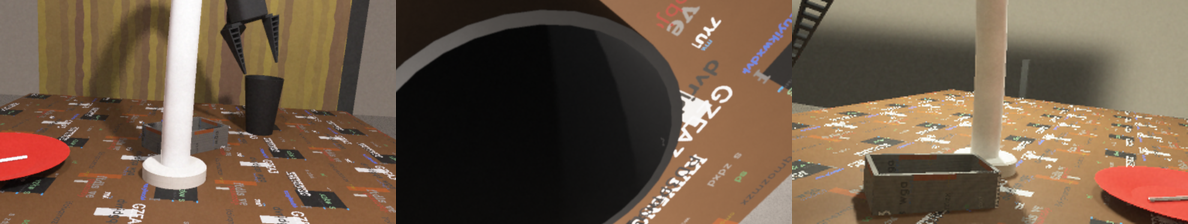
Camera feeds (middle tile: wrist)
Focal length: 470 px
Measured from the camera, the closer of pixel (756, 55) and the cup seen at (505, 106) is the cup seen at (505, 106).
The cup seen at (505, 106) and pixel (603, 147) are 4.8 cm apart.
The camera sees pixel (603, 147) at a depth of 14.7 cm.
